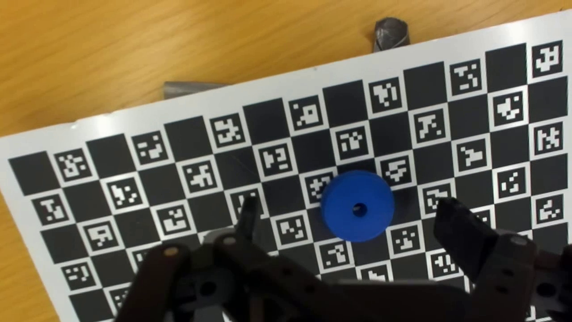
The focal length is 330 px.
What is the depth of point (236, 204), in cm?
17.3
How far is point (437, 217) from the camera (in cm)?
15.8
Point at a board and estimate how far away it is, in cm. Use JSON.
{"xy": [438, 113], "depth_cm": 16.4}
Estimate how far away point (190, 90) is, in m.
0.17
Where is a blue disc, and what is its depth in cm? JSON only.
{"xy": [358, 206], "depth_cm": 17.1}
